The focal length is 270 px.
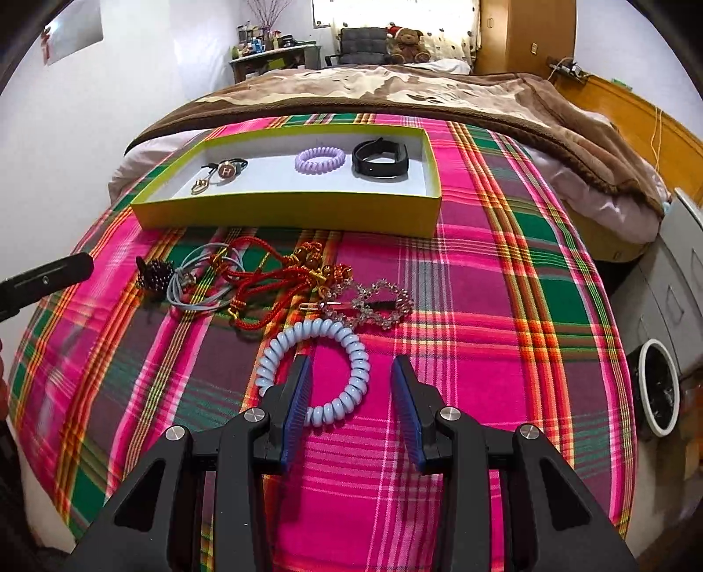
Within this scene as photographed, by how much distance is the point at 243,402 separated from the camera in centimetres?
11.8

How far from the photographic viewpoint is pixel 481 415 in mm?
108

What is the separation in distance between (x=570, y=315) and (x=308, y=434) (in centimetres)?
17.5

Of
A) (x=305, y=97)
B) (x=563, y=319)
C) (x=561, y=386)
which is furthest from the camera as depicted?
(x=305, y=97)

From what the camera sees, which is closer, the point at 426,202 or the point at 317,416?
the point at 317,416

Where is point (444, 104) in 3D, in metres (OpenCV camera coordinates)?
(0.314, -0.628, 0.688)

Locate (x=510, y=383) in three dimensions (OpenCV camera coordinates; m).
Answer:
(0.083, 0.045, 0.116)

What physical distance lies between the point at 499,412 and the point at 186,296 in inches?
7.79

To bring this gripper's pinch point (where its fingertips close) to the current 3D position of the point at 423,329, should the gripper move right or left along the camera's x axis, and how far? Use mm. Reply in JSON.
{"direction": "right", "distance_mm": 38}

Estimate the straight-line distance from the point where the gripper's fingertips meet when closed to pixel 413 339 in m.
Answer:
0.035

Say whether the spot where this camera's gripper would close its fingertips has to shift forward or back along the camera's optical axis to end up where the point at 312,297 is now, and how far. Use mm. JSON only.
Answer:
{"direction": "forward", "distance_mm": 25}

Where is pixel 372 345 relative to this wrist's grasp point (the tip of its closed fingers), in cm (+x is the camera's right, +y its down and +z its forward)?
(1.1, -1.1, 0.6)

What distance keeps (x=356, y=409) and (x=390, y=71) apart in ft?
5.815

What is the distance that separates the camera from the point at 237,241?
0.614 feet

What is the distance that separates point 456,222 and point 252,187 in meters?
0.186

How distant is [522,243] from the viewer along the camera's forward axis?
0.175 metres

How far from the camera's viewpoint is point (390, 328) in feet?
0.462

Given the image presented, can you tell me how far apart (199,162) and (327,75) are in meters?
1.228

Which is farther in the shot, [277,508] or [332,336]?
[332,336]

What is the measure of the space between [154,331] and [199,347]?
0.043 metres

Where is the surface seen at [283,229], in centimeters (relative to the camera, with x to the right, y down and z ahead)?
(-4.9, -4.9, 19.4)

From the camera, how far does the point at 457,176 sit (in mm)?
236

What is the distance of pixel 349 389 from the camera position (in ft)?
0.375

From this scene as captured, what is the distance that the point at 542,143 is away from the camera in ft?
1.303

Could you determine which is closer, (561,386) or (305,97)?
(561,386)

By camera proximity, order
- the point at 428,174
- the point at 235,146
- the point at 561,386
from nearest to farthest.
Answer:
1. the point at 561,386
2. the point at 428,174
3. the point at 235,146

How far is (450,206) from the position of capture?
0.665ft
